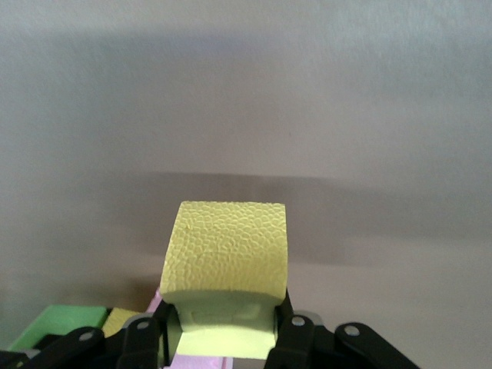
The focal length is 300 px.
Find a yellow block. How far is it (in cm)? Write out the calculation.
Pixel: (224, 280)
Opposite edges: (162, 275), (286, 282)
Apparent span = √((286 − 162)² + (282 − 275)²) = 124 px
Actual span ≈ 5.6 cm
Depth = focal length × actual span ÷ apparent span = 300 × 5.6 ÷ 124 = 13.5 cm
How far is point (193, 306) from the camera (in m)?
0.13
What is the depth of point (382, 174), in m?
0.21
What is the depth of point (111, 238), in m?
0.26
